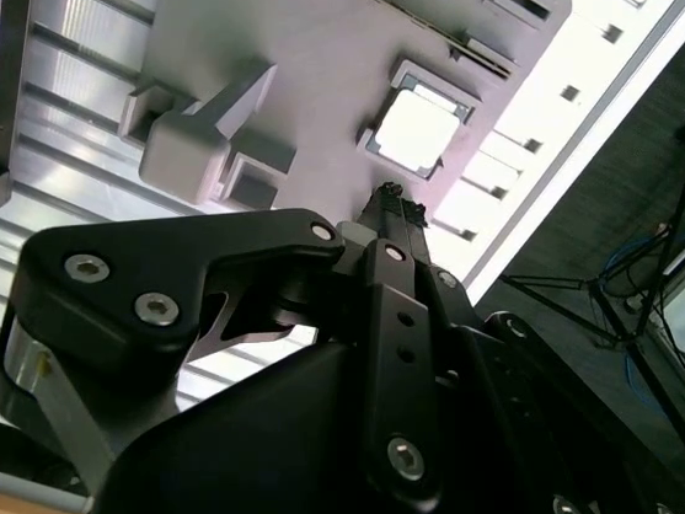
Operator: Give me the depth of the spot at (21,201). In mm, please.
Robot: Approximately 373 millimetres.
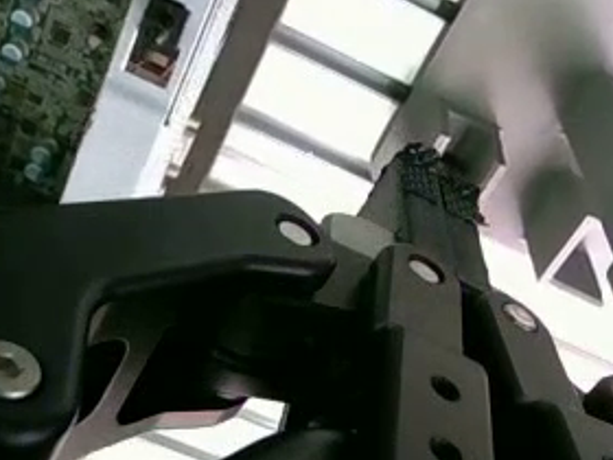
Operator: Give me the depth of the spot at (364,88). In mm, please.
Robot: Approximately 373 millimetres.
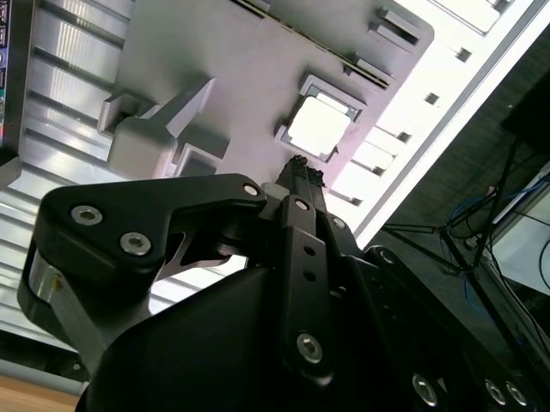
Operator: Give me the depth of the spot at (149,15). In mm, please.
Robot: Approximately 264 millimetres.
